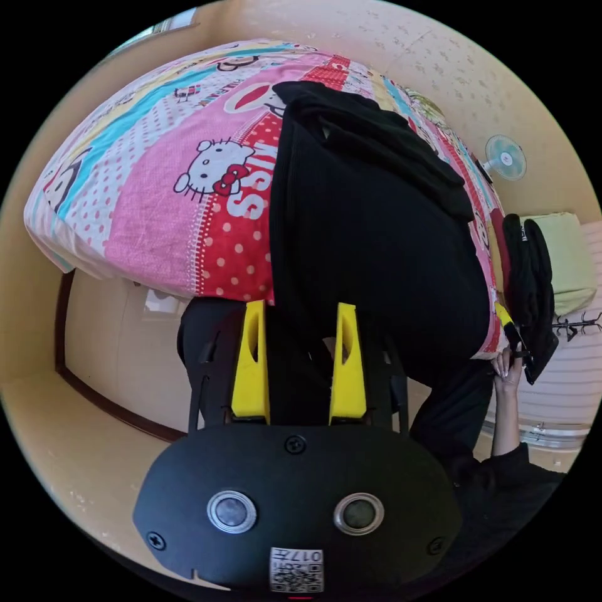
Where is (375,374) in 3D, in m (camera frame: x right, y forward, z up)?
(0.033, 0.075, -0.031)

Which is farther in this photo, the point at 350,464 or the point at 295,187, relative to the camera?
the point at 295,187

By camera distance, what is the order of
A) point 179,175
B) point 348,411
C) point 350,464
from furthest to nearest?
point 179,175, point 348,411, point 350,464

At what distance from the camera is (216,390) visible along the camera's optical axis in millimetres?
66

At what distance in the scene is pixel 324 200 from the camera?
0.141m

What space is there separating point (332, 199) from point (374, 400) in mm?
157

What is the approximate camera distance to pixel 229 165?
12.6 centimetres

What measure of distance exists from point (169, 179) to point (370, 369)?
0.725ft

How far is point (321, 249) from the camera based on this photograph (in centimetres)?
14.7

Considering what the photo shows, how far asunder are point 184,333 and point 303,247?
0.155 metres

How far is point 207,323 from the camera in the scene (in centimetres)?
15.6

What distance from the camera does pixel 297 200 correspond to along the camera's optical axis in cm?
13.7

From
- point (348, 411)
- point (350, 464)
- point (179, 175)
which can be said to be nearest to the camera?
point (350, 464)

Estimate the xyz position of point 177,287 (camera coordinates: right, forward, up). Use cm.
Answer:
(-12.2, 14.4, 2.0)

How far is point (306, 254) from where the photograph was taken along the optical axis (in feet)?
0.482

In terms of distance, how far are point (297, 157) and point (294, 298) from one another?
0.461 ft

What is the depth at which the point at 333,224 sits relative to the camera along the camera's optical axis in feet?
0.475

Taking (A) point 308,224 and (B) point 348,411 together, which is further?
(A) point 308,224

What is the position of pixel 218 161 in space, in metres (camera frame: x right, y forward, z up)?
(-0.082, 0.123, 0.141)

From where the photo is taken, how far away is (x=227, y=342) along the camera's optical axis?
8.8 centimetres

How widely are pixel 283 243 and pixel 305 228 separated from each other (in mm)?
25

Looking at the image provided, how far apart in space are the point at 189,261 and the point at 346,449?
169 mm

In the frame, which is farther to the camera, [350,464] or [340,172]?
[340,172]
